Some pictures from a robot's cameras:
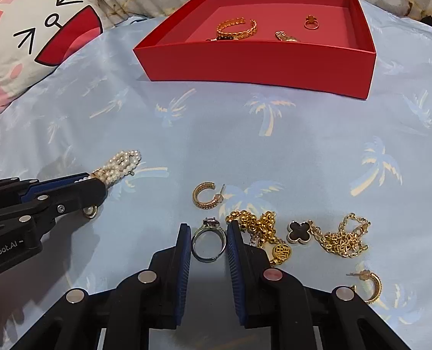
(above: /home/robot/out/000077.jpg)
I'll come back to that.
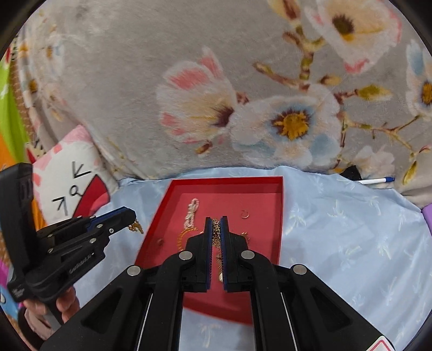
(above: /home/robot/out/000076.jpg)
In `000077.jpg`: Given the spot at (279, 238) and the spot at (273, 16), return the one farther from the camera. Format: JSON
{"estimate": "spot at (273, 16)"}
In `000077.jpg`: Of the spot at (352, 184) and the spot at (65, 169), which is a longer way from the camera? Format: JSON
{"estimate": "spot at (65, 169)"}
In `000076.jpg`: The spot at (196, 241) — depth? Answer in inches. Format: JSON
{"estimate_in": 4}
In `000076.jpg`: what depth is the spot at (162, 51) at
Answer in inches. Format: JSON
{"estimate_in": 8}
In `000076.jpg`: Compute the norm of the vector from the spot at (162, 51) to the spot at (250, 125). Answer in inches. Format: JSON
{"estimate_in": 8}
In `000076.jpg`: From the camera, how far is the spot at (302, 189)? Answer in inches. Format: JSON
{"estimate_in": 12}
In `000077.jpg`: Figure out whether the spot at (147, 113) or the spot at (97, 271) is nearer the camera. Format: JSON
{"estimate": "spot at (97, 271)"}
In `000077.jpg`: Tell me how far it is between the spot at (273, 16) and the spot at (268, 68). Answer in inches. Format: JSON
{"estimate_in": 7}
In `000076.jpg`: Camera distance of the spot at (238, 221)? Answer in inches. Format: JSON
{"estimate_in": 12}
